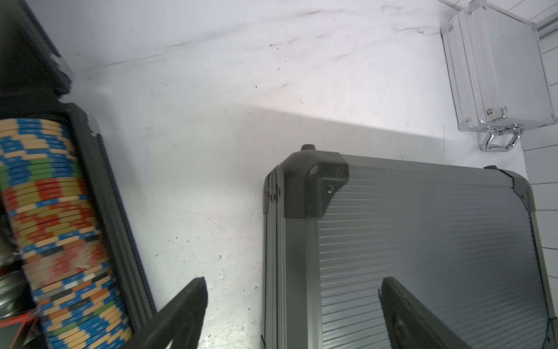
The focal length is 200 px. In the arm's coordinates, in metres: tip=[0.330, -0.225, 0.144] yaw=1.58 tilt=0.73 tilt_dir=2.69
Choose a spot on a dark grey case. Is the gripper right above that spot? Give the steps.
Dark grey case: at (365, 220)
Spot straight below the gripper: (240, 243)
Error right in the image ≈ 0.090 m
Error up in the image ≈ 0.025 m
Image right, in the arm's axes = (cos(yaw), sin(yaw)) = (cos(1.58), sin(1.58)) = (-0.009, 1.000)
Image up, in the arm's axes = (-sin(yaw), cos(yaw)) = (-1.000, -0.009)
Move = error right * image right + error up * image up = 0.090 * (-0.009, 1.000) + 0.025 * (-1.000, -0.009) = (-0.026, 0.090) m
Target = tip + move = (0.330, -0.225) + (-0.026, 0.090) = (0.304, -0.135) m
Distance to move = sqrt((-0.026)^2 + 0.090^2) = 0.094 m
Lined up (within 0.02 m)? 0.094 >= 0.02, so no
